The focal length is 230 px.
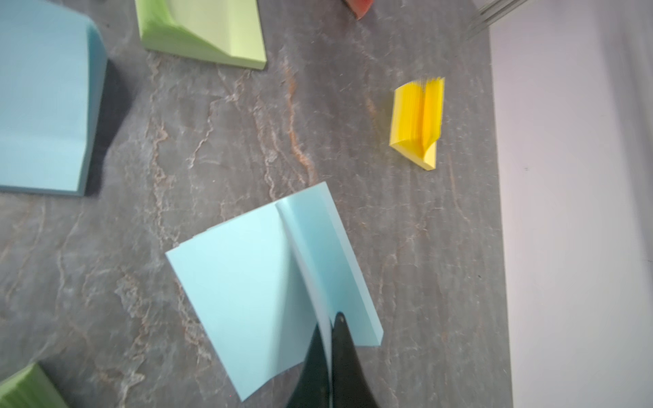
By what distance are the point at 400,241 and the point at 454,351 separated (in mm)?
161

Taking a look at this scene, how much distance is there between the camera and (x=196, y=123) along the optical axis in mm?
155

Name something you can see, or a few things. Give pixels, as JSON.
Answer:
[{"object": "blue page", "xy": [301, 254]}]

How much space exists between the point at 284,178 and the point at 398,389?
221 millimetres

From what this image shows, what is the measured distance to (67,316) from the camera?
111 mm

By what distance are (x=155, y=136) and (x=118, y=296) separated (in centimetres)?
8.7

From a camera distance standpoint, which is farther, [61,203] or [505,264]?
[505,264]

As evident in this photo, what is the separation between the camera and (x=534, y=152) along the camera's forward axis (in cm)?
43.6

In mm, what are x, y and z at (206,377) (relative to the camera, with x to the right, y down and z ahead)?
(-74, 102, 139)

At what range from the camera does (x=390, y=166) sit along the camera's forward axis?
26.8 cm

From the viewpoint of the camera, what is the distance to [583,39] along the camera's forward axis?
1.409ft

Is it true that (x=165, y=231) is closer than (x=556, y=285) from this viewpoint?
Yes

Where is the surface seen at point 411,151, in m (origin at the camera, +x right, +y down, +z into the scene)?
(0.099, -0.052, 0.274)

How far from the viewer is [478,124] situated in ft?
1.44

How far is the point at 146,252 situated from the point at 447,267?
0.32 metres

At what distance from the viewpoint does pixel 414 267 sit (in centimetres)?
26.7

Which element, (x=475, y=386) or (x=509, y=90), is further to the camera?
(x=509, y=90)

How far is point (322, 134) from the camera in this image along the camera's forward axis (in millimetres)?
217
